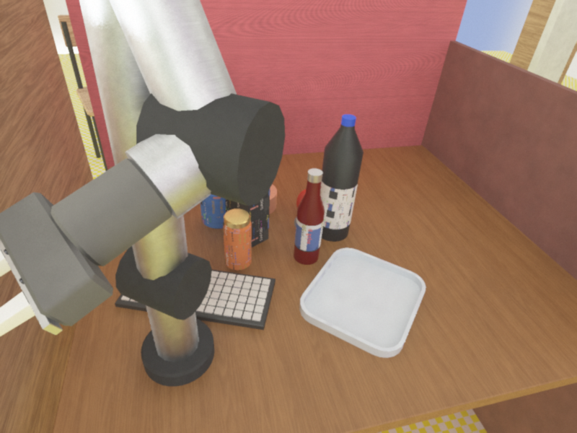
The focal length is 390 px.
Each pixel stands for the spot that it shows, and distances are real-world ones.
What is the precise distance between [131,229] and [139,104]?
15.3 cm

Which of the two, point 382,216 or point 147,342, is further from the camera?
point 382,216

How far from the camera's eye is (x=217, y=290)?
808mm

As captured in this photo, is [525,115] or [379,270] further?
[525,115]

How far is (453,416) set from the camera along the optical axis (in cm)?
131.9

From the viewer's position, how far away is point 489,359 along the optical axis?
732mm

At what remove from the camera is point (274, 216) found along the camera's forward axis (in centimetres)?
105.6

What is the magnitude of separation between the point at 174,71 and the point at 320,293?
612 millimetres

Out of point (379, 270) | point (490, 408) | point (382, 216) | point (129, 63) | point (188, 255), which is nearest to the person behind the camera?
point (129, 63)

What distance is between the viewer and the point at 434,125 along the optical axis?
54.45 inches

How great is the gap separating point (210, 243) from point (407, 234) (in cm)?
50.5

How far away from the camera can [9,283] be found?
0.63m

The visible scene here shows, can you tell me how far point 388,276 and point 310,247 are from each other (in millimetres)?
191

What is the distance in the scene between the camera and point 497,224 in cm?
108.1

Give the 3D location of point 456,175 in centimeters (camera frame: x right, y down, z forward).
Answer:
(55.7, -13.8, 129.7)

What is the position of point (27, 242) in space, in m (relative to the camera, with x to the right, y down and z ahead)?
(-0.203, 0.020, 0.302)

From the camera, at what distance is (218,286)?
2.679 ft
